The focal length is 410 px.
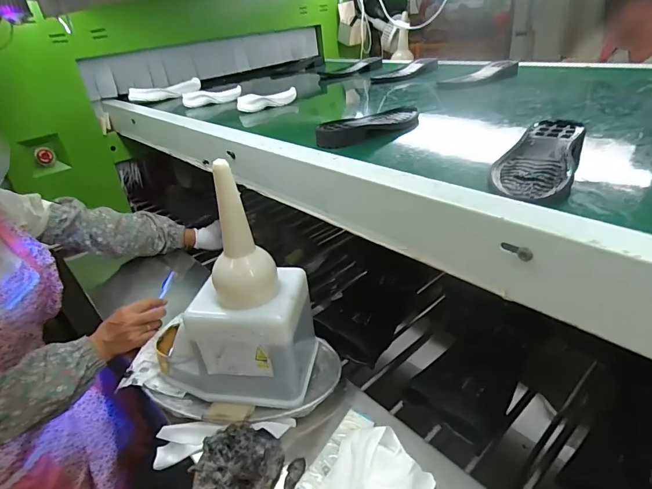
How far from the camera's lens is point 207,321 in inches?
21.13

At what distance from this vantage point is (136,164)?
4.418 feet

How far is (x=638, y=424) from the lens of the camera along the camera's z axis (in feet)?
1.579

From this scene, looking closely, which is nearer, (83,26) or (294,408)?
(294,408)

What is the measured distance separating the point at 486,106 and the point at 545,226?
0.467 m

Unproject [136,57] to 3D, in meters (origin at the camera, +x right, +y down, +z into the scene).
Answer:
(-0.619, -0.614, 1.326)

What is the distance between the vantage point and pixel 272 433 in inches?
21.80

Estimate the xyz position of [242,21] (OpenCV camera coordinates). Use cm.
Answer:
(-31.8, -84.7, 154.1)

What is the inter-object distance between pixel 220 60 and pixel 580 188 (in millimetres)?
1400

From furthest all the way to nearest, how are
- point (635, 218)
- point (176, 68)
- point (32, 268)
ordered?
point (176, 68)
point (32, 268)
point (635, 218)

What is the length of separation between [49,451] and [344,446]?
0.668 m

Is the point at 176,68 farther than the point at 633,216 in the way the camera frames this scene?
Yes

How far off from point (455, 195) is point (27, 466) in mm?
925

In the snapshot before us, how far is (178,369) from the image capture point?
2.063 feet

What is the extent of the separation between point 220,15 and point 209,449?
4.856 feet

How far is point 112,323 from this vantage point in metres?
0.747

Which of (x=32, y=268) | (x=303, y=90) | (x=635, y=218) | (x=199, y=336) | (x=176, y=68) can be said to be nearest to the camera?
(x=635, y=218)

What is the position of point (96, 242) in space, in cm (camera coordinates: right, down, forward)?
(-55.4, -0.5, 98.0)

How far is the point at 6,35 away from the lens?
1.134 meters

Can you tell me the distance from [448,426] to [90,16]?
1.393 metres

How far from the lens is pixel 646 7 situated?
122.3 centimetres

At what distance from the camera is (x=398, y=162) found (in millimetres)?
531

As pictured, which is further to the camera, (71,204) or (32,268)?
(71,204)
